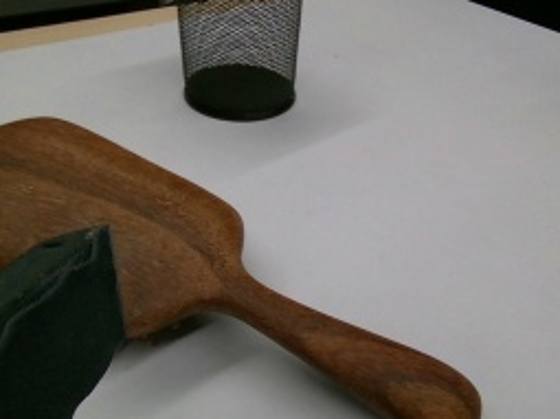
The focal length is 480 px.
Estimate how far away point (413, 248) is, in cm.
25.5
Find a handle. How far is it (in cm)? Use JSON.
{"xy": [409, 387], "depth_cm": 16.2}
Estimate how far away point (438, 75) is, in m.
0.430
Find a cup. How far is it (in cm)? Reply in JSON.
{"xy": [236, 14], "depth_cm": 28.6}
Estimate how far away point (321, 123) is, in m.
0.343
